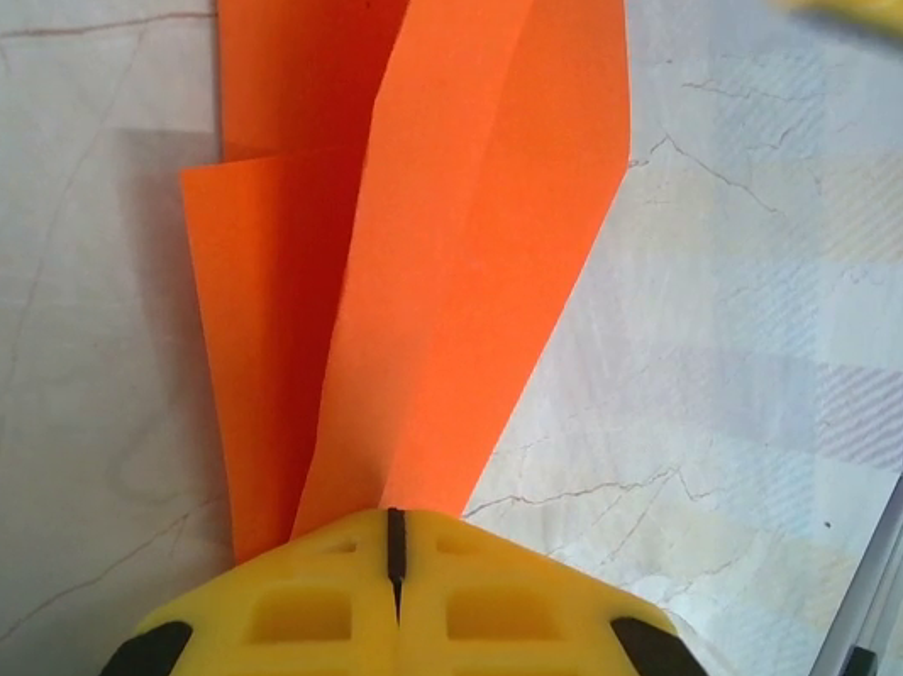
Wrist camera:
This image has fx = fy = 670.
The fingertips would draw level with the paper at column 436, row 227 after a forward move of 0.8in.
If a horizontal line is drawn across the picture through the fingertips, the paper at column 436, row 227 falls above it.
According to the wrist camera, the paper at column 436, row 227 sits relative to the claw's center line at 1.6in up.
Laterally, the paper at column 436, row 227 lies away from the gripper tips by 0.2in right.
